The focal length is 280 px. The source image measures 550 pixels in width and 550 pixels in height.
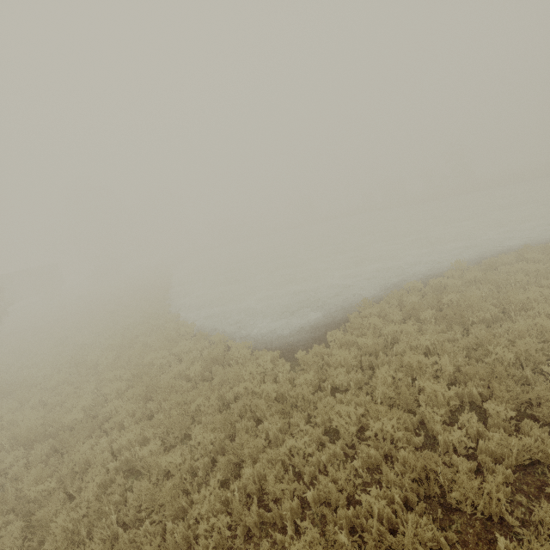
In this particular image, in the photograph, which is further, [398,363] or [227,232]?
[227,232]

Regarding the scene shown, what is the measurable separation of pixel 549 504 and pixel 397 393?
266 cm

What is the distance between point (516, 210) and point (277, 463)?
28410 millimetres

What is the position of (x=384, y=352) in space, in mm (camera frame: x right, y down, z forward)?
(3135, 2225, 7867)

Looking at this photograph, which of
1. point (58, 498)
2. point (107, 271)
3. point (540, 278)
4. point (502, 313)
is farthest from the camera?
point (107, 271)

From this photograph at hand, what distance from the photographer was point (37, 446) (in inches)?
283

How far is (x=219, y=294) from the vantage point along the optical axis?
2106 centimetres

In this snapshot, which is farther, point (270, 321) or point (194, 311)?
point (194, 311)

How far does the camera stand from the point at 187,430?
264 inches

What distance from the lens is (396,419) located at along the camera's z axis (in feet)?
17.7

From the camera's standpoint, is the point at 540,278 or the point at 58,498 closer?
the point at 58,498

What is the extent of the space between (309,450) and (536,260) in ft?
38.0

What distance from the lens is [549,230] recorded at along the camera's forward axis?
49.4ft

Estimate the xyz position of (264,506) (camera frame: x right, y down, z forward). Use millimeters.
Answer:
(-182, 3928, 4664)

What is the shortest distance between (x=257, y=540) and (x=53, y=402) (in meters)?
8.92

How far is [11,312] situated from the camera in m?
34.8

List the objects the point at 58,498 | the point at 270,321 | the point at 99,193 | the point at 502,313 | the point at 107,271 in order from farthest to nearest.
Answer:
1. the point at 99,193
2. the point at 107,271
3. the point at 270,321
4. the point at 502,313
5. the point at 58,498

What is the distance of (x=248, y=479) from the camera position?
195 inches

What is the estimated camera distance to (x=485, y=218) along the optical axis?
23.0m

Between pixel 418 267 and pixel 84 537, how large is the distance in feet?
51.2
